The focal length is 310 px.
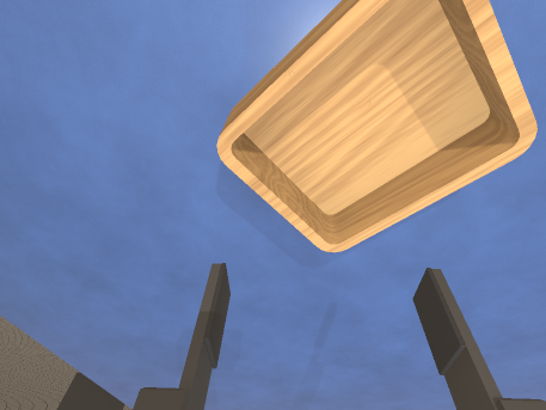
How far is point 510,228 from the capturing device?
0.24m

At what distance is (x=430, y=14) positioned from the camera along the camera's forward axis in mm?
157

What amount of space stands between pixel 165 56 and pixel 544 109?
0.22 m

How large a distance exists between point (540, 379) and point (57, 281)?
58.8cm

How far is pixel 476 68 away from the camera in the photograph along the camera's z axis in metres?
0.16

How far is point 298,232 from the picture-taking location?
253mm

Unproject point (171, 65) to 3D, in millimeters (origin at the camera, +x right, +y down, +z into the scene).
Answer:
(-58, -78, 184)

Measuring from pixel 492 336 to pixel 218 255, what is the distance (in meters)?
0.31

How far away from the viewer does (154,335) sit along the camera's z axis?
367 millimetres

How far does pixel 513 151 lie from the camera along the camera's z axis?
0.528ft

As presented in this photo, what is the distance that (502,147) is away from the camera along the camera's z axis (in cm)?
16.5

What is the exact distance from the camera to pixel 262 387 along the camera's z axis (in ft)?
1.45

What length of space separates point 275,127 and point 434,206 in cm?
13.3

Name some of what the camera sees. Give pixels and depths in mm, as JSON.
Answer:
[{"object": "tray", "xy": [384, 102], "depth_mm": 184}]

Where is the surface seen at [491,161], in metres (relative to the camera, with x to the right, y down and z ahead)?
(0.118, -0.023, 0.165)
